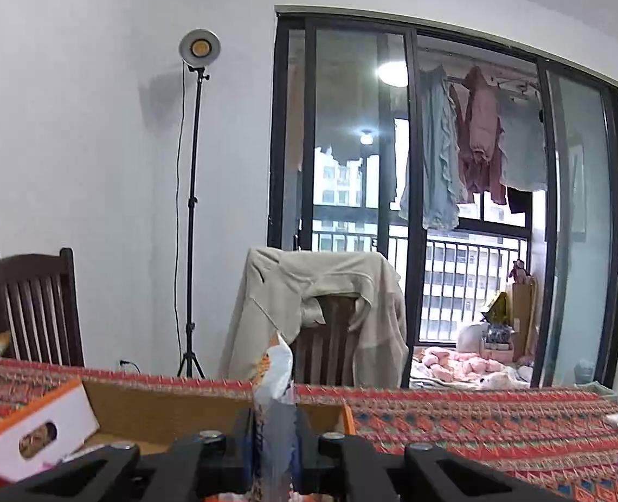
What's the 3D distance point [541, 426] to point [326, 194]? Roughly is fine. The actual distance between point [541, 426] and point [326, 194] is close to 1.7 meters.
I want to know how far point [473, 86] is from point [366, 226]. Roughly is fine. Between point [473, 86] and point [366, 226], the distance is 1.5 meters.
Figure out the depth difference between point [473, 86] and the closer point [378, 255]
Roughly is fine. Relative to the camera, point [473, 86] is deeper than point [378, 255] by 1.4 meters.
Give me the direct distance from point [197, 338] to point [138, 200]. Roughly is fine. A string stretched from point [197, 338] to point [138, 200] would measure 0.7 meters.
